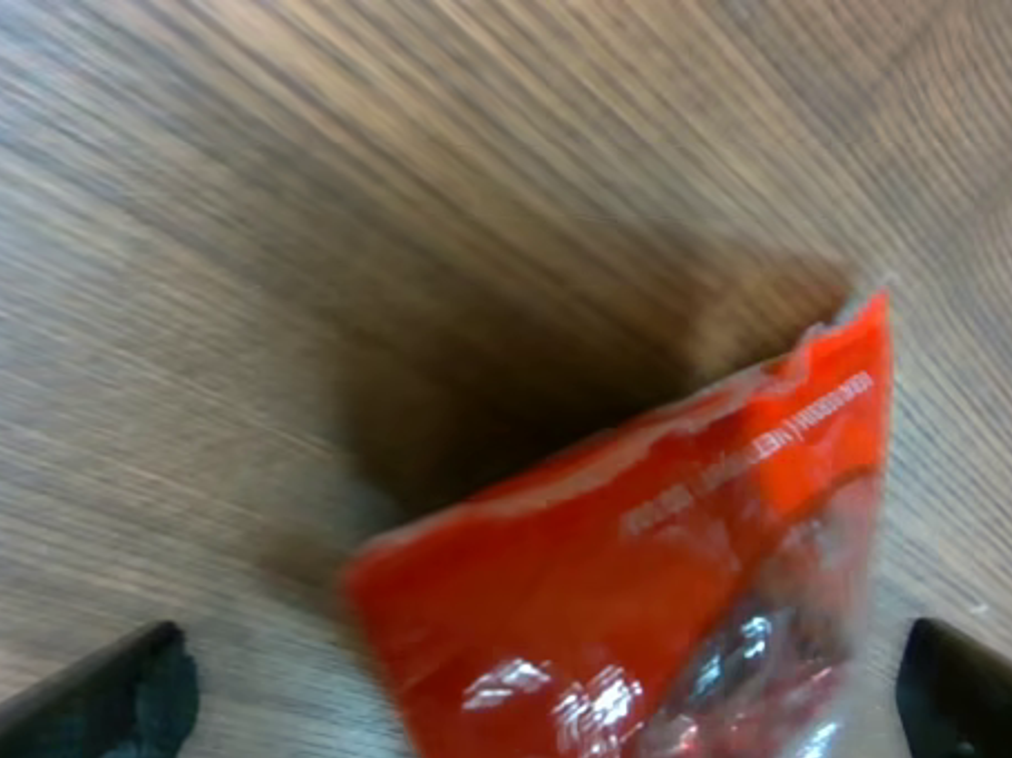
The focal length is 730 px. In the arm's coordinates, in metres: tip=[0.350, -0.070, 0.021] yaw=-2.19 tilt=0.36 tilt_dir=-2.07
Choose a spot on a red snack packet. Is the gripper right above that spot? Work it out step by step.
Red snack packet: at (607, 614)
Spot straight below the gripper: (540, 659)
Offset right in the picture ≈ 0.005 m
Offset up in the picture ≈ 0.012 m
Picture right, in the arm's axes = (cos(yaw), sin(yaw)) = (cos(-2.19), sin(-2.19)) = (-0.580, -0.814)
Picture up, in the arm's axes = (-sin(yaw), cos(yaw)) = (0.814, -0.580)
Move = offset right * picture right + offset up * picture up = 0.005 * (-0.580, -0.814) + 0.012 * (0.814, -0.580) = (0.007, -0.011) m
New position = tip + move = (0.350, -0.070) + (0.007, -0.011) = (0.357, -0.081) m
Length of the move = sqrt(0.007^2 + (-0.011)^2) = 0.013 m
Lined up (within 0.02 m)? 0.013 < 0.02, so yes
